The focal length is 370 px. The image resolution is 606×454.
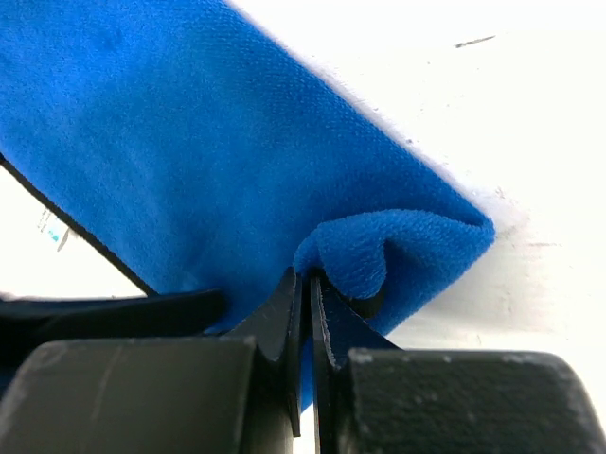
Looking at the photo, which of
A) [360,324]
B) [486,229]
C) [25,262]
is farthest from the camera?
[25,262]

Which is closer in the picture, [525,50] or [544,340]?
[525,50]

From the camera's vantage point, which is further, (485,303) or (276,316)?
(485,303)

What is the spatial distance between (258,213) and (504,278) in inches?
3.59

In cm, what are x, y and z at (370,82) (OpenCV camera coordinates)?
(1.9, -4.7, 11.6)

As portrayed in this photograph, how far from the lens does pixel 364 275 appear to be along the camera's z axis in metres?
0.12

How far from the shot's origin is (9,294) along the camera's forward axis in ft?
0.98

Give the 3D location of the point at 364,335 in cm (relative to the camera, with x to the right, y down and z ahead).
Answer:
(1.2, 2.3, 8.3)

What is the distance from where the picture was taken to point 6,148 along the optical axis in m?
0.21

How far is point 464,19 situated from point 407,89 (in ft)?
0.07

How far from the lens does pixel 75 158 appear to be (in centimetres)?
18.4

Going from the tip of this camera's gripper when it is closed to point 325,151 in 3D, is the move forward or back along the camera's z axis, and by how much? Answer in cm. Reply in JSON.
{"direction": "back", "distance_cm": 2.6}

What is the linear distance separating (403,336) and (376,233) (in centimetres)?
6.4

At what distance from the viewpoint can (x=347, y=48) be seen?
0.374 feet

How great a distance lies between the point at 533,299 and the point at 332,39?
0.11 metres

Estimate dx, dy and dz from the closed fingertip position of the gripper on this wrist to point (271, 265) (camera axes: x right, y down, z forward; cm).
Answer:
(-1.5, -0.5, 0.3)

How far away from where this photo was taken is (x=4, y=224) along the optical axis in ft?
0.82

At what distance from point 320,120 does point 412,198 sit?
39 millimetres

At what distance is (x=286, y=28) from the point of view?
4.68 inches

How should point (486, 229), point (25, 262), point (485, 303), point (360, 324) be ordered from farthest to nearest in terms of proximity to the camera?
point (25, 262)
point (485, 303)
point (486, 229)
point (360, 324)

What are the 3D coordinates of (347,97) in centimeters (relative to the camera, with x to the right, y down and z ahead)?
(1.2, -4.4, 12.1)

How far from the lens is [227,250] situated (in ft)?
0.53

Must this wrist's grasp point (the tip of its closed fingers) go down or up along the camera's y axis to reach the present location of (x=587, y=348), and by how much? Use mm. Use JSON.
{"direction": "down", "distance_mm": 22}

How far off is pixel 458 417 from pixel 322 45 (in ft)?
0.38

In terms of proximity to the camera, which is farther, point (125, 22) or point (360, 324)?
point (125, 22)

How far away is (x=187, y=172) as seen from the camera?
154 millimetres

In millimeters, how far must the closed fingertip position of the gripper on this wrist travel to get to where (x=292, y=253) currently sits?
13
